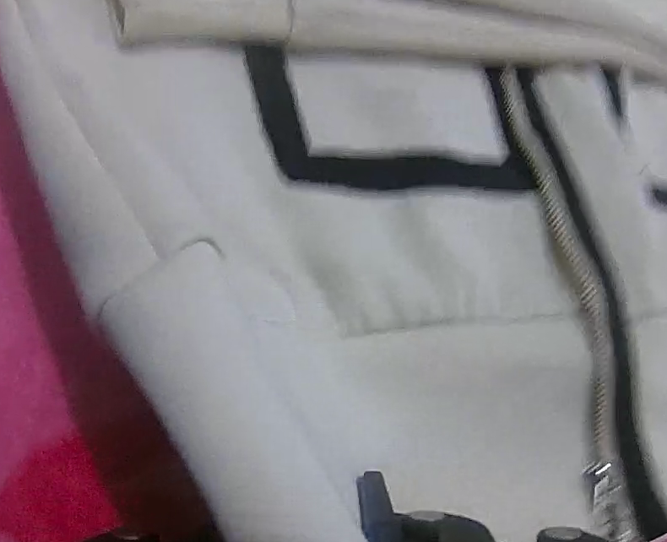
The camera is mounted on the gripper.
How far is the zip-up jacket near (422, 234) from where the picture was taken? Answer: Around 21.7 cm.
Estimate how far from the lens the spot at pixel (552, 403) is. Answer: Maybe 21.4 cm.
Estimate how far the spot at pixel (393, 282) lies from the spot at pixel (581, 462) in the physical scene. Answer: Roughly 9.9 cm.
